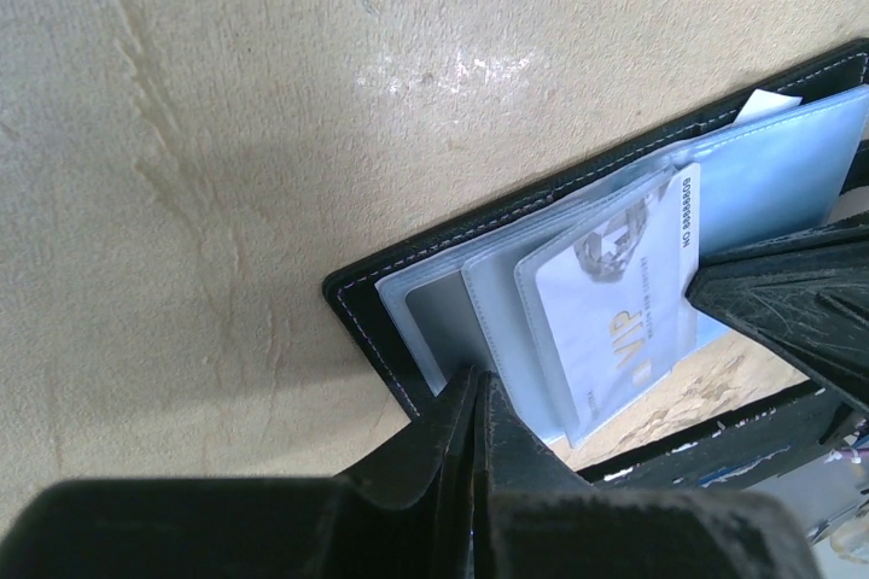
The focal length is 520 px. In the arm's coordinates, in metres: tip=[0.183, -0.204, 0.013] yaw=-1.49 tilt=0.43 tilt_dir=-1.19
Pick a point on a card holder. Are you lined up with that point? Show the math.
Card holder: at (840, 69)
Going straight down, the gripper lands at: (463, 352)
Gap right in the picture ≈ 0.110 m
Gap up in the picture ≈ 0.072 m
Picture right, in the arm's axes = (cos(yaw), sin(yaw)) = (cos(-1.49), sin(-1.49)) = (0.081, -0.997)
Picture up, in the arm's axes = (-sin(yaw), cos(yaw)) = (0.997, 0.081)
Move = gap right * picture right + gap up * picture up = 0.110 * (0.081, -0.997) + 0.072 * (0.997, 0.081) = (0.081, -0.104) m
Goal = tip + move = (0.183, -0.204) + (0.081, -0.104) = (0.264, -0.308) m
Distance to move = sqrt(0.081^2 + (-0.104)^2) = 0.132 m
Lined up (within 0.02 m)? 0.132 >= 0.02, so no
